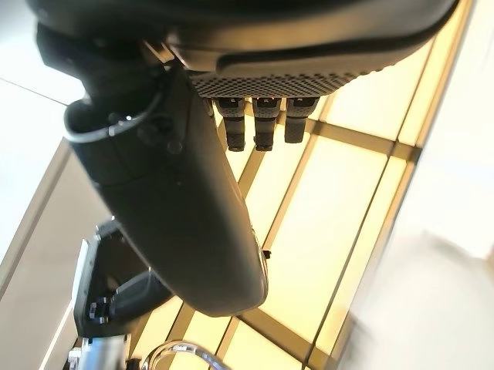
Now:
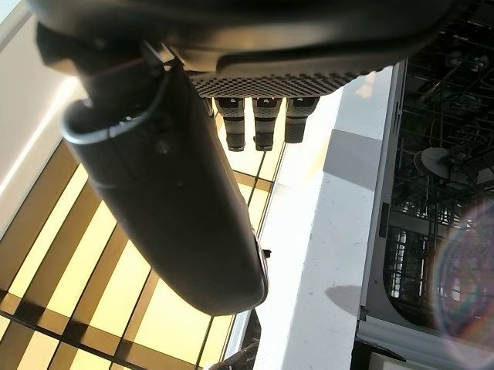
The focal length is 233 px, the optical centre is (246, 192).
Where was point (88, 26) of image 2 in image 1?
on the gripper
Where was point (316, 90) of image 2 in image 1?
on the gripper
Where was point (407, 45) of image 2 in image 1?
on the gripper
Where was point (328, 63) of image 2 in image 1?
on the gripper
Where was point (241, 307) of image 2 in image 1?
on the gripper
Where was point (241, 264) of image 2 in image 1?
on the gripper
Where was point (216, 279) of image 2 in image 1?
on the gripper
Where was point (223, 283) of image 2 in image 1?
on the gripper
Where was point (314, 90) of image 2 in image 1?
on the gripper
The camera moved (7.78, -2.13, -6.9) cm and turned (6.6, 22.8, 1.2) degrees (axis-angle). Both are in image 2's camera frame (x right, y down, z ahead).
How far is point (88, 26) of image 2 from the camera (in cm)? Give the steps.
Match in image 1: it moves with the camera, so can't triangulate
Depth by eye ≈ 3.9 cm
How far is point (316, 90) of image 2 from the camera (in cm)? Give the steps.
Match in image 1: it moves with the camera, so can't triangulate
Depth by eye ≈ 7.8 cm
